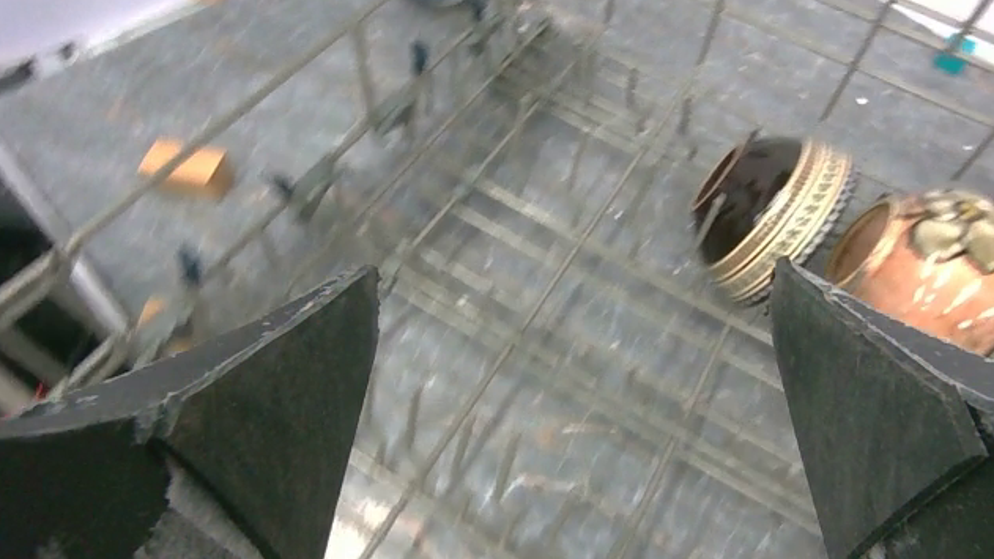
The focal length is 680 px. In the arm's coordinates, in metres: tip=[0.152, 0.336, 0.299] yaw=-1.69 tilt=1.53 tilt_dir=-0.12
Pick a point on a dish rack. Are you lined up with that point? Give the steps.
Dish rack: at (577, 451)
Going straight down, the gripper lands at: (531, 539)
Error right in the picture ≈ 0.025 m
Error up in the picture ≈ 0.049 m
Picture right, in the arm's axes = (cos(yaw), sin(yaw)) = (cos(-1.69), sin(-1.69)) = (-0.119, -0.993)
Picture up, in the arm's axes = (-sin(yaw), cos(yaw)) = (0.993, -0.119)
Move = error right × picture right + error up × picture up = 0.025 × (-0.119, -0.993) + 0.049 × (0.993, -0.119) = (0.046, -0.031) m
New position = tip + move = (0.152, 0.336) + (0.046, -0.031) = (0.198, 0.305) m
Length of the move = √(0.046² + (-0.031)²) = 0.055 m
Lined up (within 0.02 m)? 0.055 ≥ 0.02, so no
